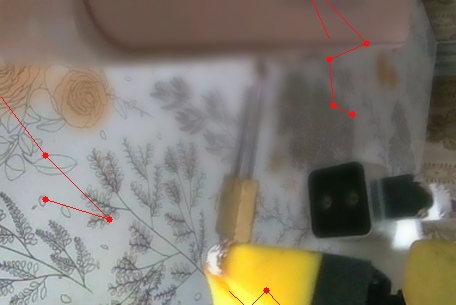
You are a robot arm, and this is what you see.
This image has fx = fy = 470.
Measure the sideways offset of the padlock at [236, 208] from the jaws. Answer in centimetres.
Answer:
right 3
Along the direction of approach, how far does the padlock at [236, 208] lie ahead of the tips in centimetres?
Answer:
8
